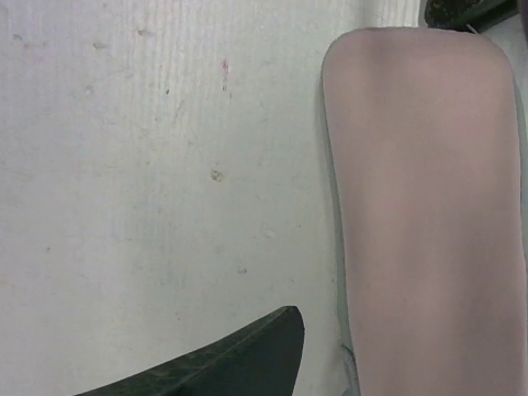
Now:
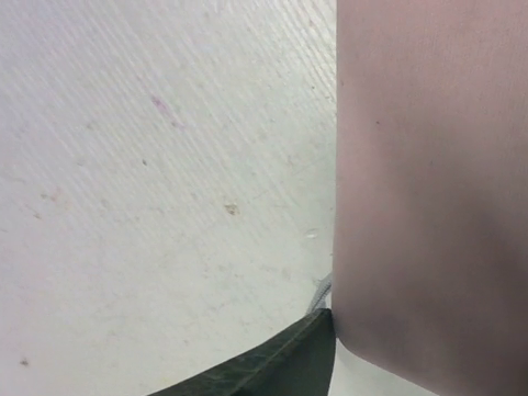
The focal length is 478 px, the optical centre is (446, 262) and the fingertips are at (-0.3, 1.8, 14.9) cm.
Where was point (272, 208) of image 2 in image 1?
[251, 196]
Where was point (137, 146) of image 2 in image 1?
[178, 77]
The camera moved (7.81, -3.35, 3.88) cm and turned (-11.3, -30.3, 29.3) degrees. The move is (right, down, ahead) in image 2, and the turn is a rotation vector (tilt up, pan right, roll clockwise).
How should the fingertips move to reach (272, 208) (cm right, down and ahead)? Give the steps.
Match in image 1: (251, 196)
Lens distortion: small
Without the rotation = (251, 196) rotated by (11.3, 30.3, -29.3) degrees = (472, 146)
Disparity in x = 472 - 272 = 200 px
Pixels from centre = 472 - 446 = 26 px
Depth = (focal length * move right - pixels from centre * move ahead) / disparity = (478 * 7.81 - 26 * 3.88) / 200 = (3733.18 - 100.88) / 200 = 3632.3 / 200 = 18.2 cm
Right of the camera = (x - centre x) * depth / focal length = (272 - 446) * 18.2 / 478 = -6.6 cm
Down from the camera = (y - centre y) * depth / focal length = (208 - 262) * 18.2 / 478 = -2.1 cm
From the fingertips = (right, down, depth) - fingertips = (-6.6, -2.1, 18.2) - (-0.3, 1.8, 14.9) = (-6.3, -3.9, 3.3) cm
Between the fingers? no
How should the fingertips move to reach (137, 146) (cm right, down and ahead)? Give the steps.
Match in image 1: (178, 77)
Lens distortion: small
Without the rotation = (178, 77) rotated by (11.3, 30.3, -29.3) degrees = (368, 89)
Disparity in x = 368 - 137 = 231 px
Pixels from centre = 368 - 446 = -78 px
Depth = (focal length * move right - pixels from centre * move ahead) / disparity = (478 * 7.81 - (-78) * 3.88) / 231 = (3733.18 - (-302.64)) / 231 = 4035.82 / 231 = 17.5 cm
Right of the camera: about -11.5 cm
Down from the camera: about -4.3 cm
From the fingertips = (right, down, depth) - fingertips = (-11.5, -4.3, 17.5) - (-0.3, 1.8, 14.9) = (-11.2, -6.1, 2.6) cm
Between the fingers? no
